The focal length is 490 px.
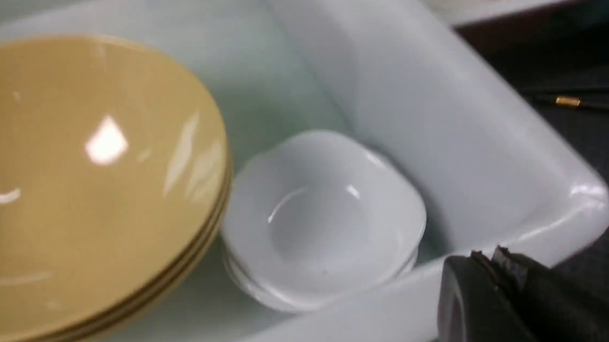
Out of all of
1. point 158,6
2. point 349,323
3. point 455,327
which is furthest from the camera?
point 158,6

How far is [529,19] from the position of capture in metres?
0.44

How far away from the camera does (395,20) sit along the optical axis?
315 mm

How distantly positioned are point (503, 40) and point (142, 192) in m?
0.35

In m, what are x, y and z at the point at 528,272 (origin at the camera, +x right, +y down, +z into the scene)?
(0.045, 0.021, 0.100)

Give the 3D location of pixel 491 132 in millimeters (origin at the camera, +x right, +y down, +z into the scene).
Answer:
(102, -21, 268)

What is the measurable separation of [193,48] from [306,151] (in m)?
0.21

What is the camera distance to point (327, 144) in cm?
35.8

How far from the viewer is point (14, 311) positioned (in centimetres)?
28.3

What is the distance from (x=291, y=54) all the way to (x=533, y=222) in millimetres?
320

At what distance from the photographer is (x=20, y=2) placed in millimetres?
538

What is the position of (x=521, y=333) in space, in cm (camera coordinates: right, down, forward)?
(4.0, 3.0, 9.0)

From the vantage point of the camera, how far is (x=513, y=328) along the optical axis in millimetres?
91

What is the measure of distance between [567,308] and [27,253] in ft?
1.10

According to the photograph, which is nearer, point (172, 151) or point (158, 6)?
point (172, 151)

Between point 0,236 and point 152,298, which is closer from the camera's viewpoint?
point 152,298

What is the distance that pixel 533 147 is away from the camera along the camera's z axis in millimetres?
249

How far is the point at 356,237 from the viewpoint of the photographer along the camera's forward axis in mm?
344

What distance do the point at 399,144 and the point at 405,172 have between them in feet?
0.07

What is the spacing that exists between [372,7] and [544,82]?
0.718 ft

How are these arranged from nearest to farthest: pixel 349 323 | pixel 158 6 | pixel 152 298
1. pixel 349 323
2. pixel 152 298
3. pixel 158 6

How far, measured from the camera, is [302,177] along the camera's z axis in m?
0.36
